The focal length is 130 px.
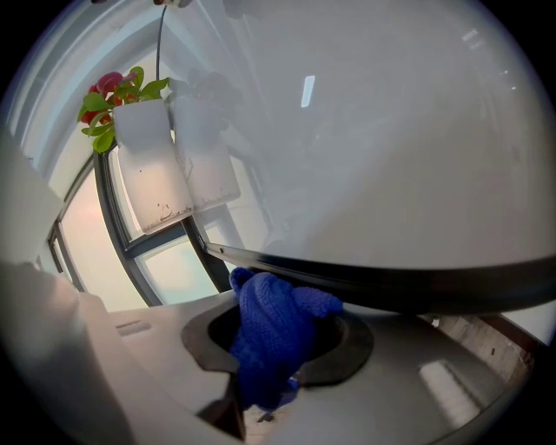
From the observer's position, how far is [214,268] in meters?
0.230

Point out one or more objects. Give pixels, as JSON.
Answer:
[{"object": "white holder", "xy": [148, 160]}, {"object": "blue knitted cloth", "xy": [271, 329]}]

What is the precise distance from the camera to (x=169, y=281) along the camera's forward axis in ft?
2.443

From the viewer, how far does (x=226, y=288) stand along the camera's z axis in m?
0.245

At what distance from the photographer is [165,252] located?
2.302 ft

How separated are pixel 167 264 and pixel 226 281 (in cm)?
83.8

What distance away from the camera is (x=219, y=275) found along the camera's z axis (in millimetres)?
236

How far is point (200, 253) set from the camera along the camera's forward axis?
215mm

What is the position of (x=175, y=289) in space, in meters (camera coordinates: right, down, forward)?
(-0.772, 0.508, 0.763)

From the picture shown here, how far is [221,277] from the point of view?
0.238 meters

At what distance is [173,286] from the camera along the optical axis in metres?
0.755

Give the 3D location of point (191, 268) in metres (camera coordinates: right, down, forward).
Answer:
(-0.587, 0.310, 0.752)
